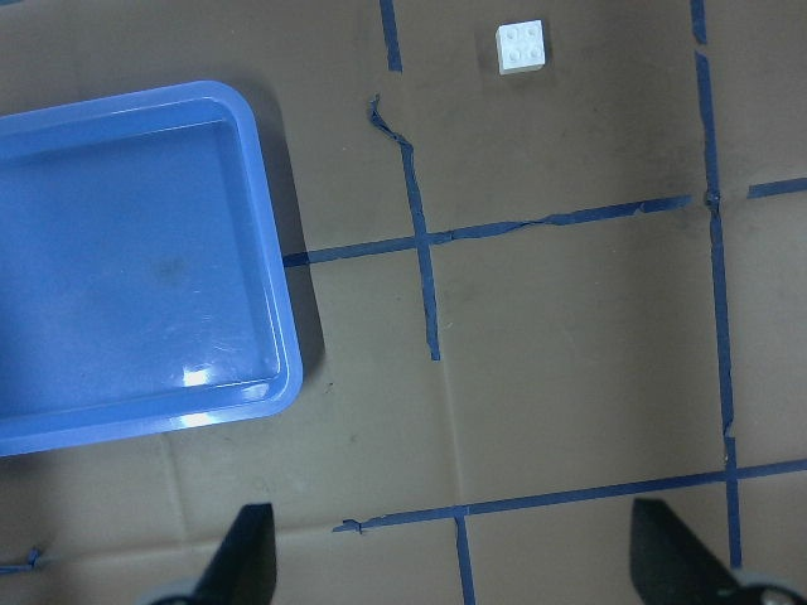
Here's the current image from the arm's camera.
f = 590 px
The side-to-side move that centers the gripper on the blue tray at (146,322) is 232 mm to the left.
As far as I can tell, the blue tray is 496 mm from the camera.
